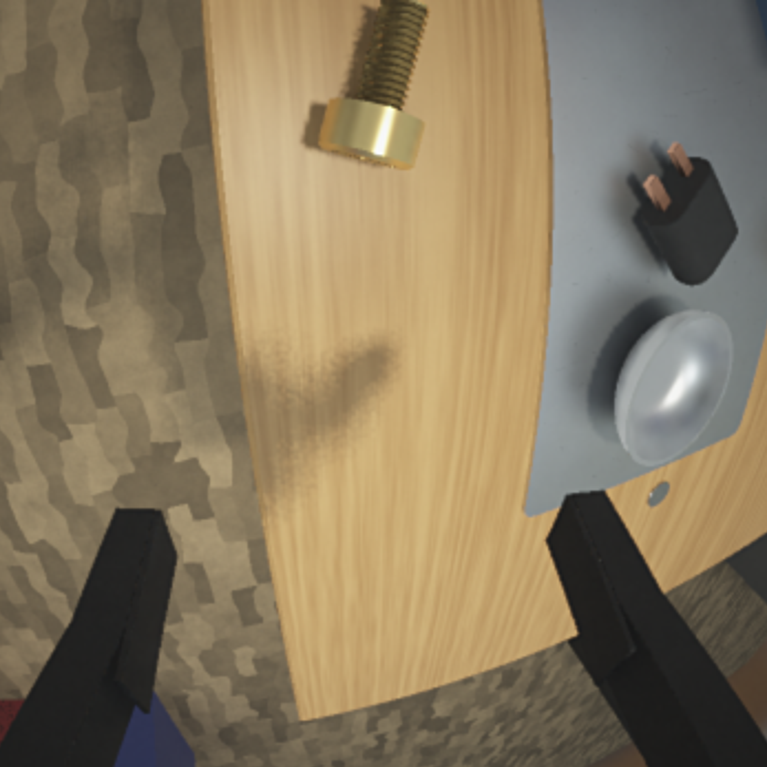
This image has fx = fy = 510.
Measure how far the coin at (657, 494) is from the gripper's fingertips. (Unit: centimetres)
28.3

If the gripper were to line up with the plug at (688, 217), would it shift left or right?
right

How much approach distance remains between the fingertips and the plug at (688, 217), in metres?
0.106

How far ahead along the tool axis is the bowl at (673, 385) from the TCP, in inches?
4.7

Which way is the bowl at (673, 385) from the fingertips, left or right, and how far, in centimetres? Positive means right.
18.6

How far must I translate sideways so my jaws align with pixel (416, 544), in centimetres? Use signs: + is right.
4.1

